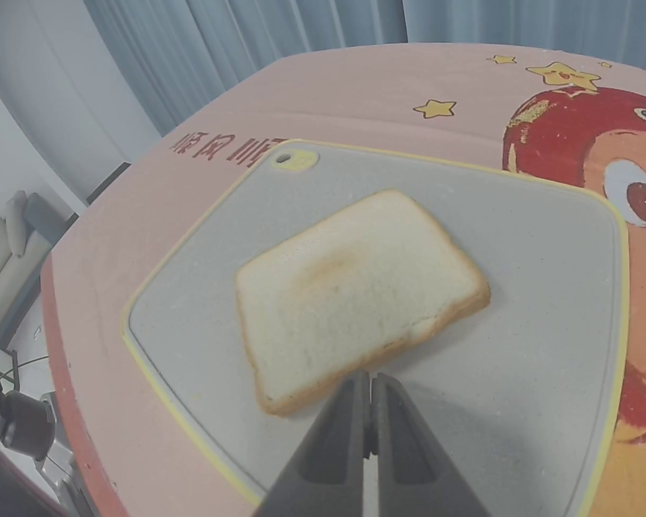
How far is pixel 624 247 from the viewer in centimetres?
8.2

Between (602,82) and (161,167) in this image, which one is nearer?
(602,82)

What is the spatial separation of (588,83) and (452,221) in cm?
25.0

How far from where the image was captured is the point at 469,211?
12.6cm

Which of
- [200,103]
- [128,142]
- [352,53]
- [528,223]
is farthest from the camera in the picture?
[128,142]

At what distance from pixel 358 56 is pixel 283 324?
41.5cm

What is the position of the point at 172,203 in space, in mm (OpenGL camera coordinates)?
(-144, 49, -248)

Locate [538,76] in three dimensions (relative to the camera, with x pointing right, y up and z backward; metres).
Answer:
(0.213, 0.185, -0.188)

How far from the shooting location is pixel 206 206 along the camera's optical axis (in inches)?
8.66

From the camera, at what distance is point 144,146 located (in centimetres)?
280.7

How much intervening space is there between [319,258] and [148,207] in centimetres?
23.2

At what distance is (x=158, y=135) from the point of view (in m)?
2.820

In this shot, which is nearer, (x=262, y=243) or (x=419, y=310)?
(x=419, y=310)

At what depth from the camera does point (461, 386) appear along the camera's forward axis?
0.087m

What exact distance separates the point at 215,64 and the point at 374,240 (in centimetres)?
176.9

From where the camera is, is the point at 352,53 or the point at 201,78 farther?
the point at 201,78

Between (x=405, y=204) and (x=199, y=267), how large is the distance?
132mm

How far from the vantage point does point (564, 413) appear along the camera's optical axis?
0.217 feet

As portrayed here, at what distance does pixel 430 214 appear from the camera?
5.30 inches

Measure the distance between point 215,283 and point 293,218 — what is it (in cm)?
6.0

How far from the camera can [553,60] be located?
20.2cm

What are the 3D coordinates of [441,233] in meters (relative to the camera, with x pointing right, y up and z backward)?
(0.052, 0.011, -0.113)

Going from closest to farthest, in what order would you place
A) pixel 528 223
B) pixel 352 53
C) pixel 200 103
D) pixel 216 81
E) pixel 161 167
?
pixel 528 223 < pixel 161 167 < pixel 352 53 < pixel 216 81 < pixel 200 103
